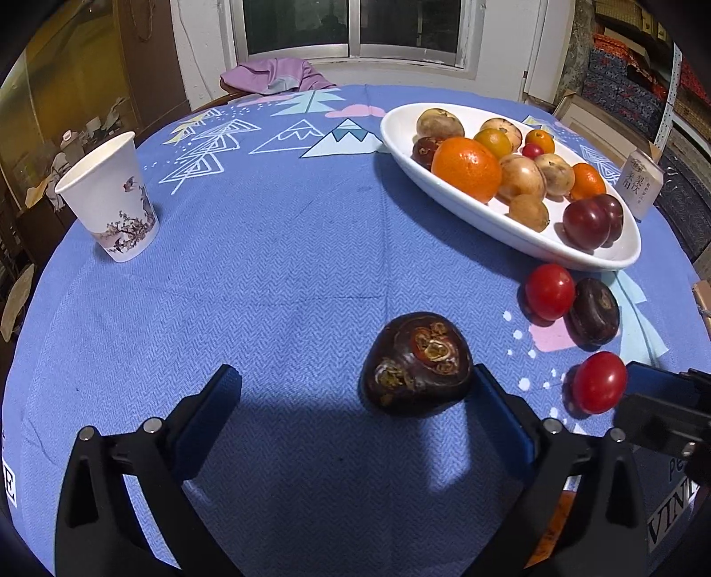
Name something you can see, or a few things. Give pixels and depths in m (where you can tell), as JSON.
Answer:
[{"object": "paper cup", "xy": [111, 195]}, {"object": "lumpy dark chestnut", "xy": [417, 364], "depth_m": 0.091}]

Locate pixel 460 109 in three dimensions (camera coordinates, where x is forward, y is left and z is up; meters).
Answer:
(0.249, -0.128, 0.215)

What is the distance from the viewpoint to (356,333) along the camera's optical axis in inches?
4.94

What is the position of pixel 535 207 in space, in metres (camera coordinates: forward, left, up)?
(0.137, -0.115, 0.053)

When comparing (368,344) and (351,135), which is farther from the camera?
(351,135)

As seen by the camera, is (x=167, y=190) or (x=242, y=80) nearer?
(x=167, y=190)

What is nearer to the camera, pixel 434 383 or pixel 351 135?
pixel 434 383

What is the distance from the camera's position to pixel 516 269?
0.488ft

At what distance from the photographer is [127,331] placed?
12.2 centimetres

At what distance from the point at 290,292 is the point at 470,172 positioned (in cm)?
12.4

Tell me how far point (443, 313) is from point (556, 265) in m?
0.07

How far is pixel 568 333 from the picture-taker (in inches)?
4.76

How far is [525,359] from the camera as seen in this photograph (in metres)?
0.12

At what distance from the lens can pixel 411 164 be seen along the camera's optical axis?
147 mm

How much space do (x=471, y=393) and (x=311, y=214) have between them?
143 mm

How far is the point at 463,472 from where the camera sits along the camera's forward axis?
87 millimetres

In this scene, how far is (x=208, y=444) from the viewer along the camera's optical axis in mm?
74

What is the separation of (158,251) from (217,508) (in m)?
0.17
